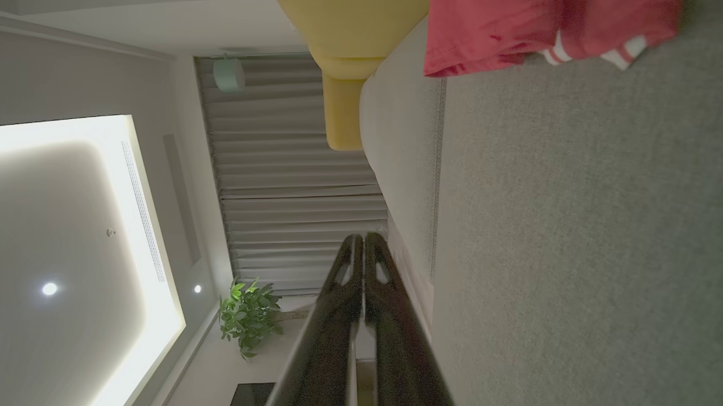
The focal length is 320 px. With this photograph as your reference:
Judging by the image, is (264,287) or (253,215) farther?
(253,215)

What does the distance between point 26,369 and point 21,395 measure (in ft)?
0.49

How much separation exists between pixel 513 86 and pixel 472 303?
17.9 centimetres

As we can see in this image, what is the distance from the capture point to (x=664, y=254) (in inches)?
4.46

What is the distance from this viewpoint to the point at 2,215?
69.00 inches

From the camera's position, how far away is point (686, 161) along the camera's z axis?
106mm

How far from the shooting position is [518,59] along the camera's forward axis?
19.4 centimetres

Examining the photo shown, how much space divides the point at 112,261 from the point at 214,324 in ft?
5.38

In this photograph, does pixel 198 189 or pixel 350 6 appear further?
pixel 198 189

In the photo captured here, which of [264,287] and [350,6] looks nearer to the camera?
[350,6]

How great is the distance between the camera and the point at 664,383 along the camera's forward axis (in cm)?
11.3

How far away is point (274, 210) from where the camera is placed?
396.5 cm

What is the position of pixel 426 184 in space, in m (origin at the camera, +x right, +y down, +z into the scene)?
(0.122, -0.034, 0.603)

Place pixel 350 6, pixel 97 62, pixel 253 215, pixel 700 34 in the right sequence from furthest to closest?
pixel 253 215 > pixel 97 62 > pixel 350 6 > pixel 700 34

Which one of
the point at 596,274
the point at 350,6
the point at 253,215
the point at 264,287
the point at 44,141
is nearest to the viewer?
the point at 596,274

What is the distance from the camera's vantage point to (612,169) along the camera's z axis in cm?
13.4

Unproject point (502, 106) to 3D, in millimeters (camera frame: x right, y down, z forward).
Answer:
(97, -66, 223)

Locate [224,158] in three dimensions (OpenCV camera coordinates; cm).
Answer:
(-159.5, -51.3, 375.7)

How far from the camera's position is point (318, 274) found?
420.9 cm

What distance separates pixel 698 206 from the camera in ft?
0.34

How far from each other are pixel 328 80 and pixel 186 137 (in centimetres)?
193.3

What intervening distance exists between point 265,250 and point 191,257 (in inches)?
33.68

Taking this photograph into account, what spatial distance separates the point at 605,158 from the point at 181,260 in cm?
399.3
